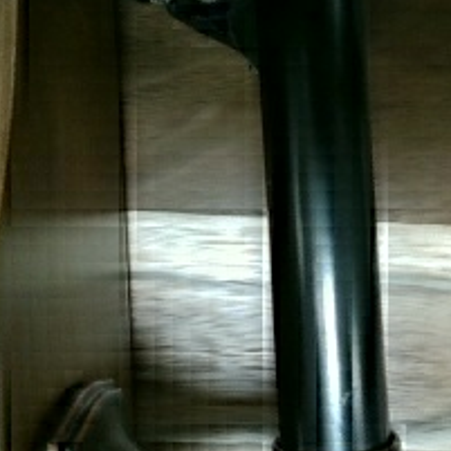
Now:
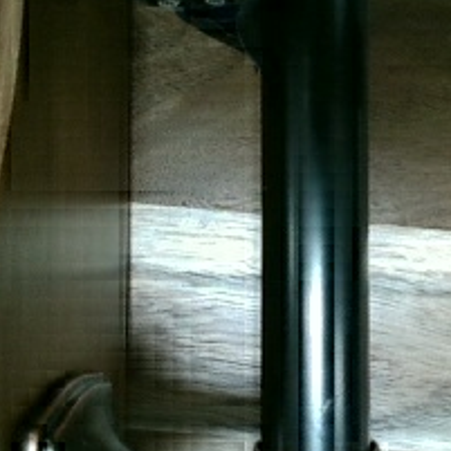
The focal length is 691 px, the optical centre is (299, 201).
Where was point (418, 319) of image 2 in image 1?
out of view
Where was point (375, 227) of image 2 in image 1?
[417, 227]
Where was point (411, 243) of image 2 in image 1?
out of view
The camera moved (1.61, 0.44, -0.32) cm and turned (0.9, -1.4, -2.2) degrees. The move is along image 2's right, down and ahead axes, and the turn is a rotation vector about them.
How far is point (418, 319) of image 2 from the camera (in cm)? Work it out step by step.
Match in image 1: out of view, so can't triangulate
Depth by eye ≈ 20.4 cm
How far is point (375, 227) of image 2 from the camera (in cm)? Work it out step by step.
Match in image 1: (417, 227)
Lens distortion: small
With the camera's turn undone = (417, 227) rotated by (-0.9, 1.4, 2.2) degrees = (433, 243)
Disparity in x = 433 - 375 = 58 px
Pixels from centre = 433 - 299 = 134 px
Depth = (focal length * move right - pixels from centre * move ahead) / disparity = (691 * 1.61 - 134 * (-0.32)) / 58 = (1112.51 - (-42.88)) / 58 = 1155.39 / 58 = 19.9 cm
